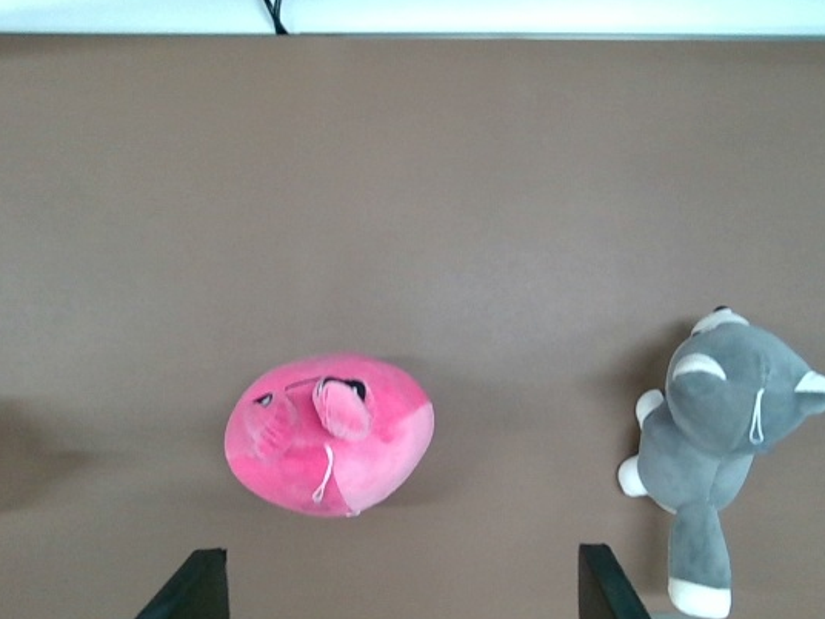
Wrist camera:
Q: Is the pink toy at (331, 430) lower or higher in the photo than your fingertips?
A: In the photo, the pink toy at (331, 430) appears higher than the fingertips.
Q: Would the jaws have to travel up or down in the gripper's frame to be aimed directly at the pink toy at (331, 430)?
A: Go down.
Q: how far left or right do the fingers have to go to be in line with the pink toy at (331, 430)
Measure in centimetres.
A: That's 6.9 centimetres left.
